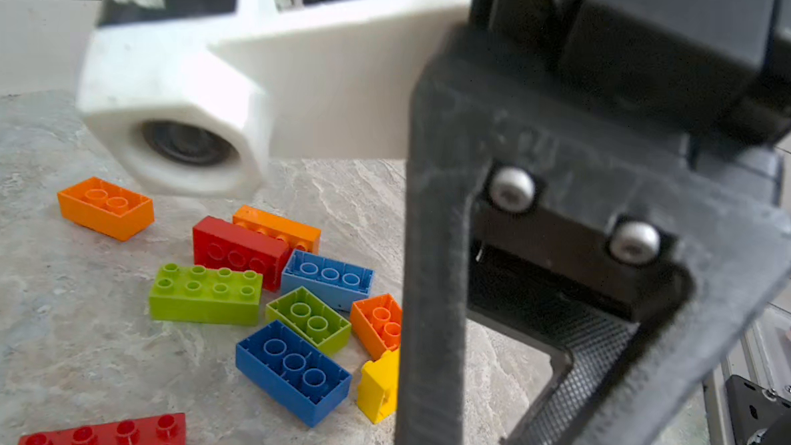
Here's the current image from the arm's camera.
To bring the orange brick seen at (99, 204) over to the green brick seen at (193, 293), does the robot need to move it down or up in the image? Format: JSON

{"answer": "down"}

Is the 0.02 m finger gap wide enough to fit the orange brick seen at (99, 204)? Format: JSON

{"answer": false}

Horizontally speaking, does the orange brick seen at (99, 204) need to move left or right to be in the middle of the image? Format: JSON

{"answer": "right"}

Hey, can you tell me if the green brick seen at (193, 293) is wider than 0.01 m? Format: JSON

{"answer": true}

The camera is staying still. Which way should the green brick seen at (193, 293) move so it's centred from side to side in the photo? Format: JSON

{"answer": "right"}

